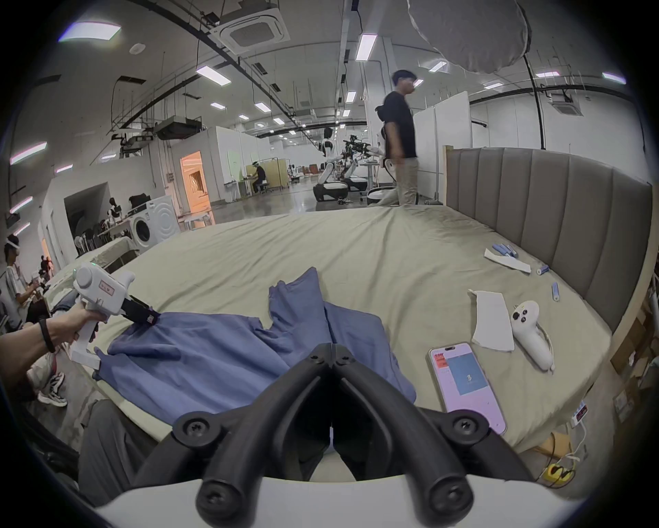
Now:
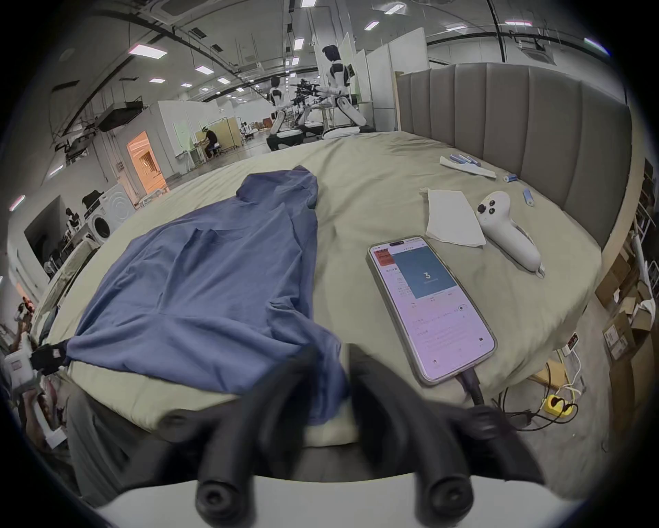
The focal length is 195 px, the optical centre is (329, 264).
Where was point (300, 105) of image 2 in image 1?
[347, 159]
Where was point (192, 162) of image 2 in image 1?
[238, 193]
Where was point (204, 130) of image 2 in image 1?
[254, 165]
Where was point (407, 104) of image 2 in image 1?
[454, 180]
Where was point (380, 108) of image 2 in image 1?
[423, 170]
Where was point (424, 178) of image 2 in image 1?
[472, 275]
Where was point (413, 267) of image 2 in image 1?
[460, 370]
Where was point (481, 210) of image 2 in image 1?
[515, 317]
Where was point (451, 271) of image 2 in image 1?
[486, 374]
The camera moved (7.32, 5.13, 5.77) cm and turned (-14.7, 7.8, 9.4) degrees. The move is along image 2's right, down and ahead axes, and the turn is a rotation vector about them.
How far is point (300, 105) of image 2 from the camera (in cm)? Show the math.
Match in image 1: (347, 159)
Lens distortion: too large to triangulate
Depth by eye ~ 374.6 cm
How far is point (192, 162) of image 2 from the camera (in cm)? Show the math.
Match in image 1: (238, 193)
Lens distortion: too large to triangulate
Depth by eye ~ 543.7 cm
